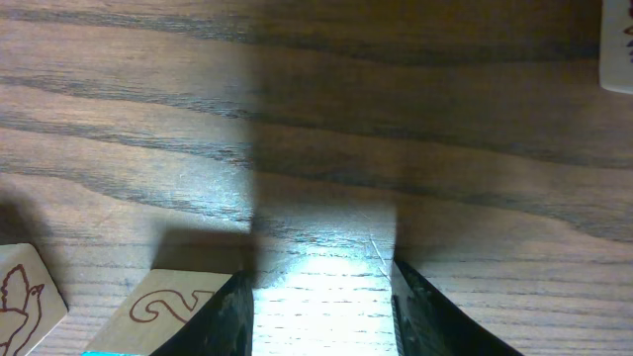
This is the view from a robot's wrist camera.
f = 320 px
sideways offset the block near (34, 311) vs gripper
8.6 centimeters left
